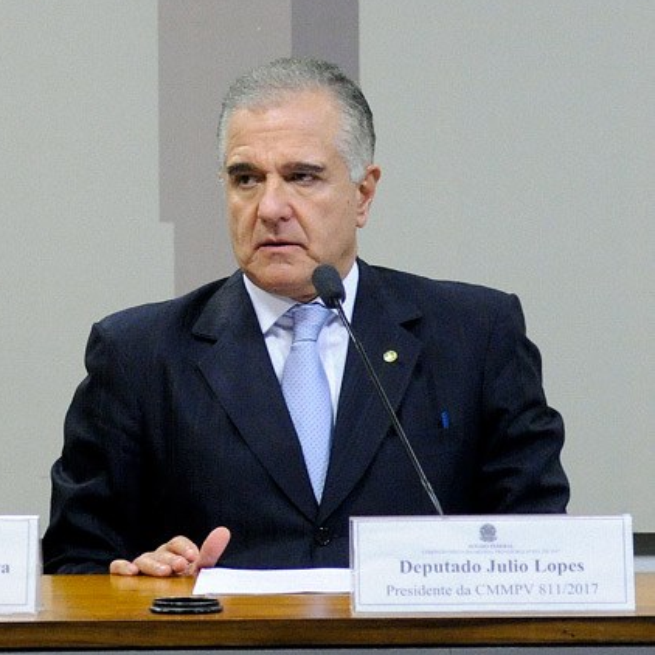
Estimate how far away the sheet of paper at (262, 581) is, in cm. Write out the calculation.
Edges: (194, 583), (352, 582)
Physical span ~ 17.4 cm
Span in the image = sqrt((352 - 194)**2 + (583 - 582)**2) = 158 px
Focal length ~ 5150 px
Distance from the camera = focal length * physical span / span in the image = 5150 * 17.4 / 158 = 567.2 cm
